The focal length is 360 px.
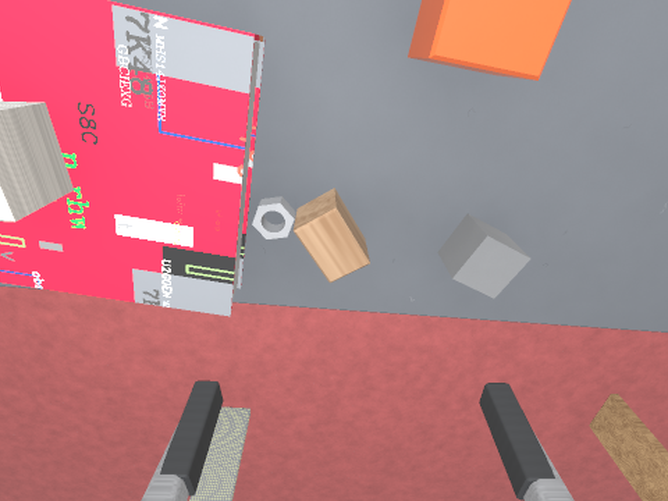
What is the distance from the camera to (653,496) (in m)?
1.426

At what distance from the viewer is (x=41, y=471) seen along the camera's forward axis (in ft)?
6.157

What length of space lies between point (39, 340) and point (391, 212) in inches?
70.69

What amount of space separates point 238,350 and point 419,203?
4.716ft

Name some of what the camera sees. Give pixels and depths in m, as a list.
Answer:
- block (331, 235): 0.166 m
- nut (270, 227): 0.191 m
- book (116, 138): 0.146 m

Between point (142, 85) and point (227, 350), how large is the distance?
1.478 m

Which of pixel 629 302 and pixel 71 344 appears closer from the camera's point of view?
pixel 629 302

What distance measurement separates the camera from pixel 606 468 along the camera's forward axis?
194.9 cm

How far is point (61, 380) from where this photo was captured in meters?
1.553

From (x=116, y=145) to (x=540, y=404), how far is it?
2.018m

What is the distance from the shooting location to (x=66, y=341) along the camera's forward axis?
1.446 meters

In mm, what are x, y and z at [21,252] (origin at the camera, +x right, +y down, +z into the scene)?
(-151, 1, 170)

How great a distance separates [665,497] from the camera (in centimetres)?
137.9

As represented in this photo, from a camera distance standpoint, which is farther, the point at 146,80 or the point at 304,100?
the point at 304,100

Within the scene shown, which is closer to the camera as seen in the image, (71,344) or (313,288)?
(313,288)

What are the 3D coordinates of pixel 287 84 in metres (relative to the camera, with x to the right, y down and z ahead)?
(-0.021, -0.076, 0.162)

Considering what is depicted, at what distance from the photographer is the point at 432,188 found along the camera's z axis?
0.615ft

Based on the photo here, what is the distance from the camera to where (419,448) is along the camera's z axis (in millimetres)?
1837
